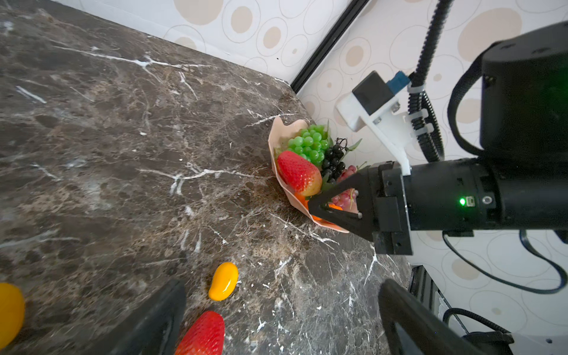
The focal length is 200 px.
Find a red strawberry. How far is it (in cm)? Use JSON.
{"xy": [300, 174], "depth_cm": 22.5}
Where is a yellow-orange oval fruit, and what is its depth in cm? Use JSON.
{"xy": [225, 276], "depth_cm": 22.3}
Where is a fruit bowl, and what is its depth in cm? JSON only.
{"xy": [282, 132], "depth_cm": 42.3}
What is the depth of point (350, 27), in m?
0.65
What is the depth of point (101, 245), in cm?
18.8
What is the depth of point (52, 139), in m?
0.21
